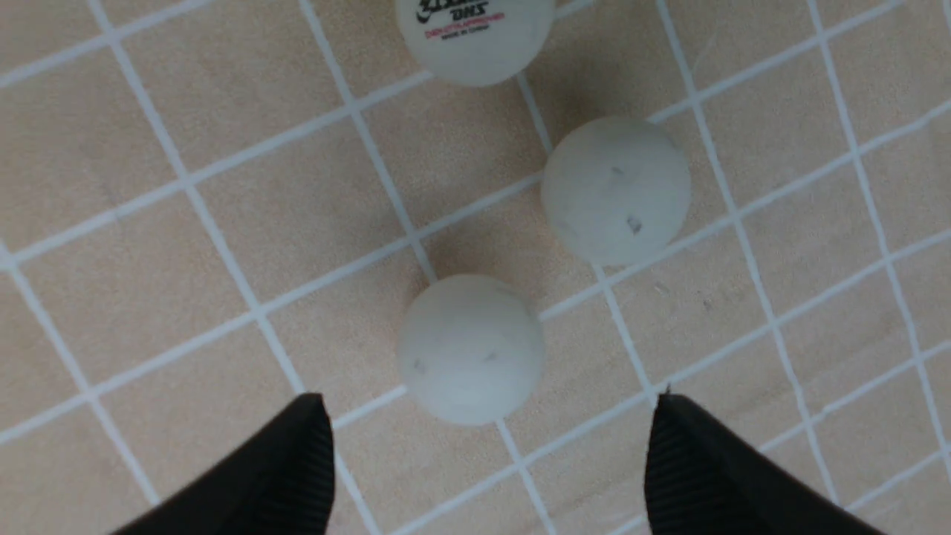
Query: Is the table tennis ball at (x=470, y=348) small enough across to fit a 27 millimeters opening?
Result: no
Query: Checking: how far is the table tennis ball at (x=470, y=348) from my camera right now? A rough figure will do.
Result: roughly 163 millimeters
